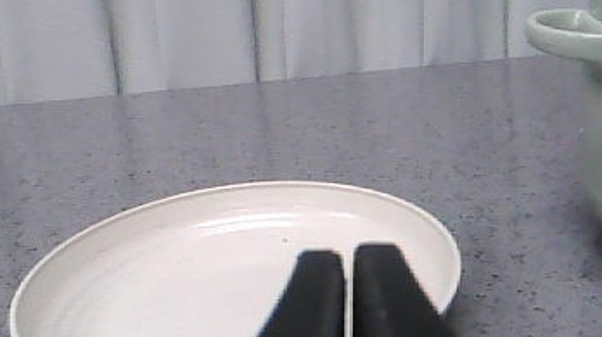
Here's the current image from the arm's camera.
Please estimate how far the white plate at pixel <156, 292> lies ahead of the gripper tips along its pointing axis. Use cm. 24.8 cm.
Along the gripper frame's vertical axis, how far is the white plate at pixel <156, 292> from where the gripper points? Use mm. Down: 171 mm.
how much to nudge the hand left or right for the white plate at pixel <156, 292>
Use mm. Left: 83 mm.
